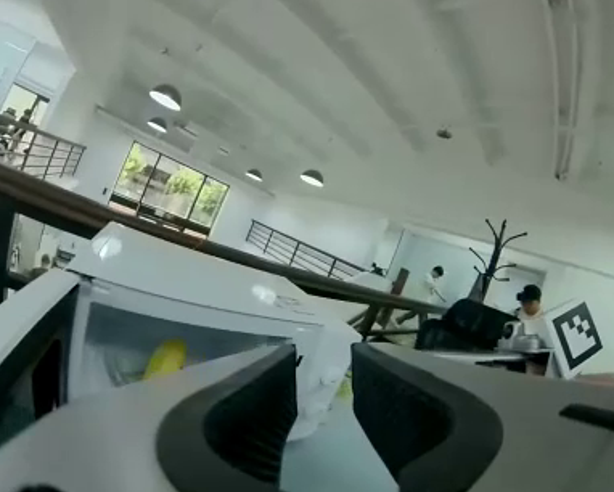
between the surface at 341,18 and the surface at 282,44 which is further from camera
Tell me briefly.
The surface at 282,44 lies farther out.
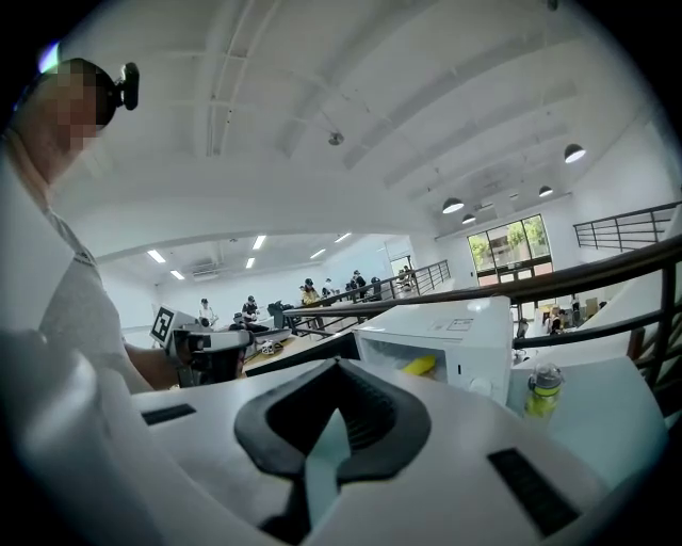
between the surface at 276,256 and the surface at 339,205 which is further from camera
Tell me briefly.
The surface at 276,256 lies farther out.
